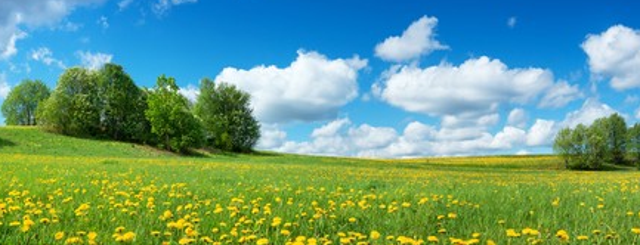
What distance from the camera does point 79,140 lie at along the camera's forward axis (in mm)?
54282

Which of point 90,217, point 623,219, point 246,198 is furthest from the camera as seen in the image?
point 246,198

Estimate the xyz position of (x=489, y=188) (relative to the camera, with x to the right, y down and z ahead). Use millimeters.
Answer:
(4011, 1577, 13832)

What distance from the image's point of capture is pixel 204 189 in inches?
427

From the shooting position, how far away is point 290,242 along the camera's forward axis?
486cm

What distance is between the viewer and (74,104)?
60.8m

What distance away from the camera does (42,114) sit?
2411 inches

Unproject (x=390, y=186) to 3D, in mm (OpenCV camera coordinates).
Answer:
(1794, 1677, 14680)

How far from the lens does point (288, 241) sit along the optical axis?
16.5 ft

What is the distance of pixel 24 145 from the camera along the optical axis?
5066 centimetres

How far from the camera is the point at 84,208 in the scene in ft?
21.7

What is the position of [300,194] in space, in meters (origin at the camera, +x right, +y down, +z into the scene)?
(-0.40, 1.38, 10.62)

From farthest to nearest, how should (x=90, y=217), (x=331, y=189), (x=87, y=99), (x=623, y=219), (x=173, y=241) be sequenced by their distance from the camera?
(x=87, y=99), (x=331, y=189), (x=623, y=219), (x=90, y=217), (x=173, y=241)

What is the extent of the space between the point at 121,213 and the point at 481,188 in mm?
9660

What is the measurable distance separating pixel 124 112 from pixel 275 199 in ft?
196

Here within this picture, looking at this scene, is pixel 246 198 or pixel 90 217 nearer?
pixel 90 217

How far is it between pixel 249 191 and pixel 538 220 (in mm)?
5624

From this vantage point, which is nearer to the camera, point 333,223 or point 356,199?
point 333,223

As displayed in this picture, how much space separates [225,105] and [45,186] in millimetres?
68822

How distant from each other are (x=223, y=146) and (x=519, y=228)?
6955 centimetres

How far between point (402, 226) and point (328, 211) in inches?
52.6

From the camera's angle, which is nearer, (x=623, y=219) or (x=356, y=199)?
(x=623, y=219)

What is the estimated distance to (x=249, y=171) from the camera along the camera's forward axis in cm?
2156
